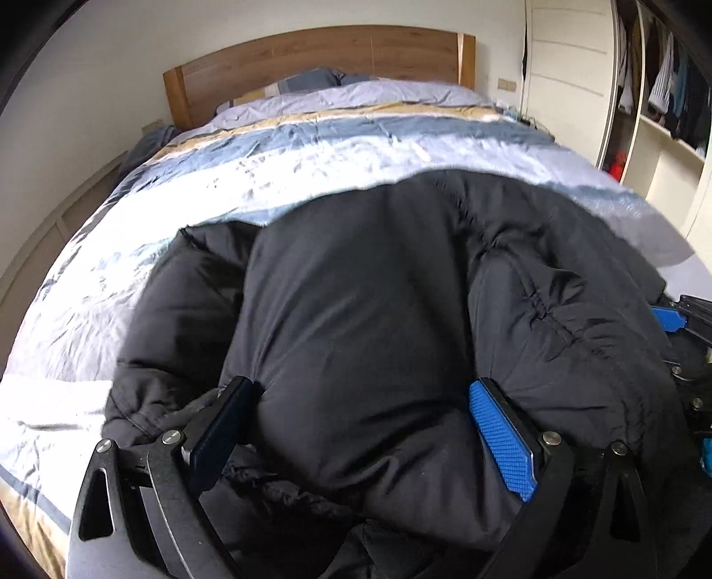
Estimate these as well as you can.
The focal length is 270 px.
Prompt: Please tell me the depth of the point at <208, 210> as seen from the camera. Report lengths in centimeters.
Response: ~38.2 cm.

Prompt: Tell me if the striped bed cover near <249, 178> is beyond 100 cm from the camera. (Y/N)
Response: N.

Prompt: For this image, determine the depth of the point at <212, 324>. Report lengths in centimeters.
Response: ~13.6 cm.

